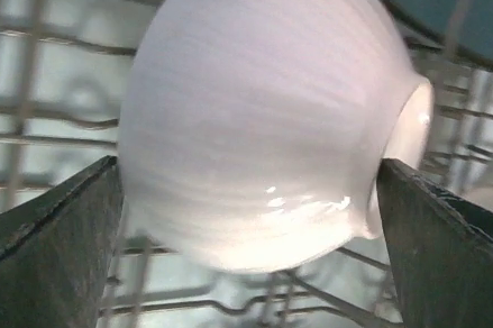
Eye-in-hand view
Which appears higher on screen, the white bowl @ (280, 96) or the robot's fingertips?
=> The white bowl @ (280, 96).
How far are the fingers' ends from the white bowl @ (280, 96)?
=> 3.5 centimetres.
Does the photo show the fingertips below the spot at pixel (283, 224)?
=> No.
